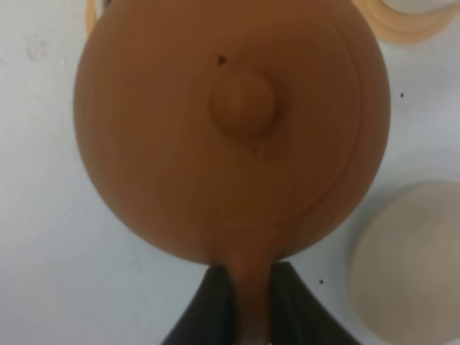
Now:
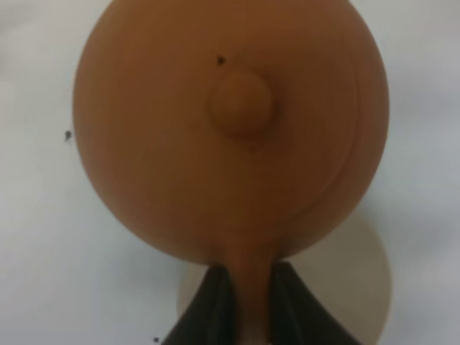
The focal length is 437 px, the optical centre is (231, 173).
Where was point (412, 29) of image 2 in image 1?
out of view
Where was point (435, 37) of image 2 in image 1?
out of view
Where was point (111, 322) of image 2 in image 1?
hidden
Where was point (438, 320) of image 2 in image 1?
out of view
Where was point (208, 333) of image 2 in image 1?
on the gripper
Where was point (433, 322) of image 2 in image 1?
out of view
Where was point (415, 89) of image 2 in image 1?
out of view
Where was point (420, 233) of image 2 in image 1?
out of view
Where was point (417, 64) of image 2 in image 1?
out of view
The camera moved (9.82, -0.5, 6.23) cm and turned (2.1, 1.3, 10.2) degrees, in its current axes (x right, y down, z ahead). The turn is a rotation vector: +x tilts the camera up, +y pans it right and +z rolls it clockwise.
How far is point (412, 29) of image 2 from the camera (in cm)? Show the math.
Same point in image 1: out of view, so can't triangulate
Estimated depth ≈ 26.0 cm
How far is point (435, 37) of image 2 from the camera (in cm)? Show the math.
Same point in image 1: out of view, so can't triangulate
Estimated depth ≈ 26.4 cm
